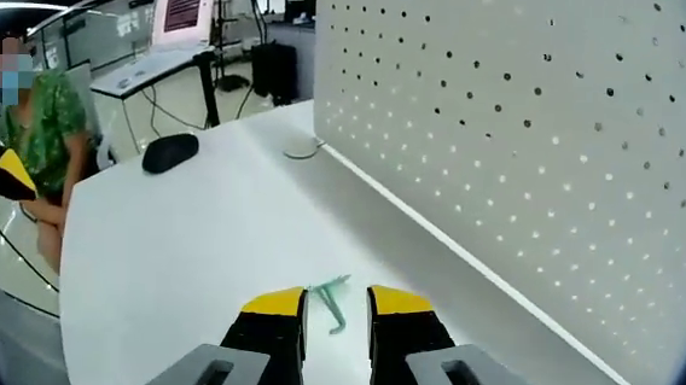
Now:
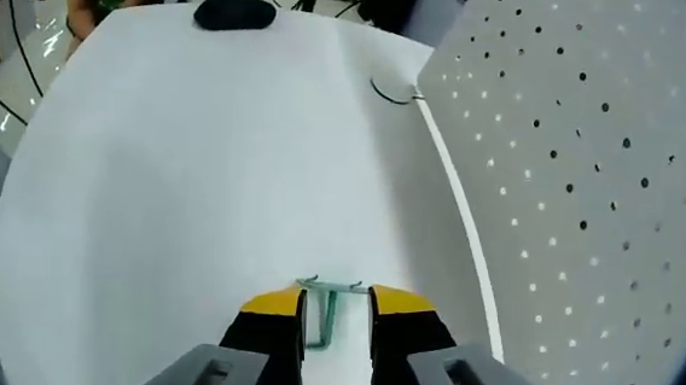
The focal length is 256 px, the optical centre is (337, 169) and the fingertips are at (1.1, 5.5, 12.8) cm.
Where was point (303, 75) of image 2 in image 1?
[239, 174]
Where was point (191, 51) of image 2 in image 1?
[153, 197]
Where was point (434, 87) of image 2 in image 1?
[327, 130]
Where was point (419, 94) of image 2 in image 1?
[321, 141]
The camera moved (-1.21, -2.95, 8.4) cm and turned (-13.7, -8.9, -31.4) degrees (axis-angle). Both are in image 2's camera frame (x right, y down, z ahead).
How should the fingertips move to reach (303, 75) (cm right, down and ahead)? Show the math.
Same point in image 1: (239, 174)
Lens distortion: small
Without the rotation = (239, 174) rotated by (13.7, 8.9, 31.4) degrees = (305, 74)
Disparity in x = 305 − 303 = 2 px, too small to triangulate
Depth by eye ≈ 23.4 cm
Right of the camera ≈ -3.3 cm
Down from the camera ≈ -9.1 cm
Offset = (right, down, depth) − fingertips = (-3.3, -9.1, 23.4) − (1.1, 5.5, 12.8) = (-4.4, -14.6, 10.6) cm
Between the fingers? no
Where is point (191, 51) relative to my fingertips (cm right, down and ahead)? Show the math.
Same point in image 1: (153, 197)
Lens distortion: too large to triangulate
Depth by eye ≈ 20.7 cm
Right of the camera ≈ -14.7 cm
Down from the camera ≈ -11.9 cm
Offset = (right, down, depth) − fingertips = (-14.7, -11.9, 20.7) − (1.1, 5.5, 12.8) = (-15.8, -17.4, 7.9) cm
Between the fingers? no
